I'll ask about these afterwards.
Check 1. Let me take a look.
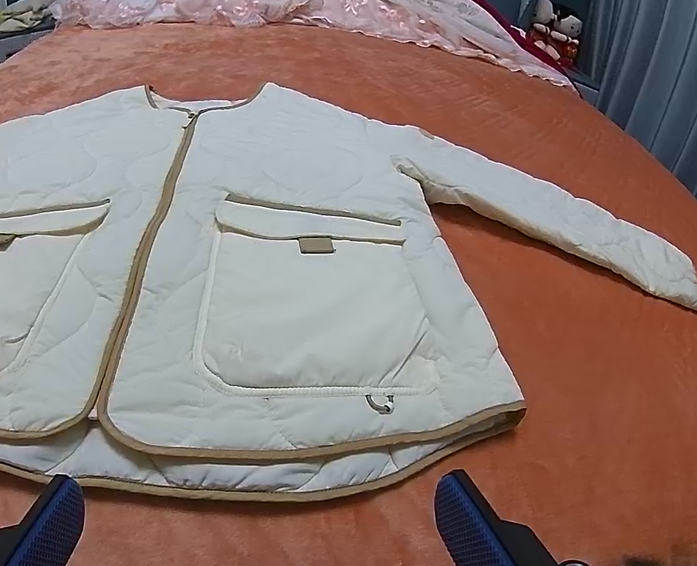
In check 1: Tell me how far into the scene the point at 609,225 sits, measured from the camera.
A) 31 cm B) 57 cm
B) 57 cm
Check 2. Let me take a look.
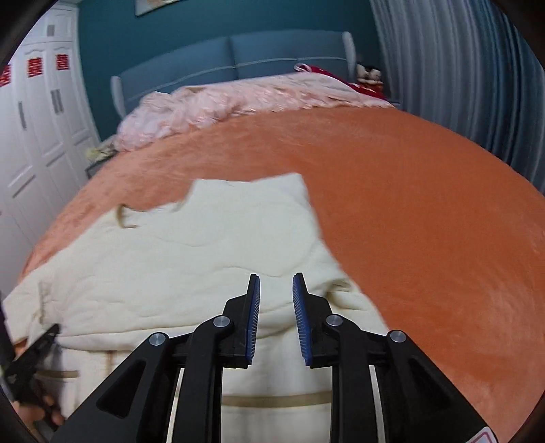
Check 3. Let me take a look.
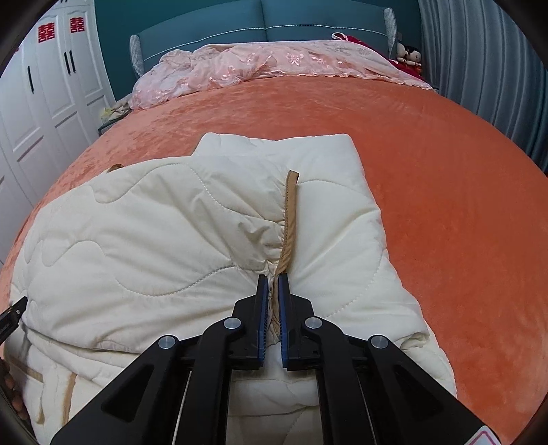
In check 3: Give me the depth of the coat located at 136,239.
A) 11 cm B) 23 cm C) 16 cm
A) 11 cm
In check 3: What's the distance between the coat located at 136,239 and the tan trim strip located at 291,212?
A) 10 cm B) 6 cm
A) 10 cm
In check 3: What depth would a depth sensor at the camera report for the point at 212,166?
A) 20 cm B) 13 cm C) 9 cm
B) 13 cm
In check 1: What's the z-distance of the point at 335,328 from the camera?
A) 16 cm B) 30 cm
B) 30 cm
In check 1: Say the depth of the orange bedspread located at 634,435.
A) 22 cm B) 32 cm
B) 32 cm
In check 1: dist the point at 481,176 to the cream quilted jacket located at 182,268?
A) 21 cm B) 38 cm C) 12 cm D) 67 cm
B) 38 cm
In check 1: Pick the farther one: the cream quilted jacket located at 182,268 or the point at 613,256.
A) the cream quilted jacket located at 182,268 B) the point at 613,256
B) the point at 613,256
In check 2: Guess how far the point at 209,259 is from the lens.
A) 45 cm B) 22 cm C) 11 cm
B) 22 cm
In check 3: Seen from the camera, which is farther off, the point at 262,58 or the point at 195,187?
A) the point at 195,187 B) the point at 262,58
B) the point at 262,58
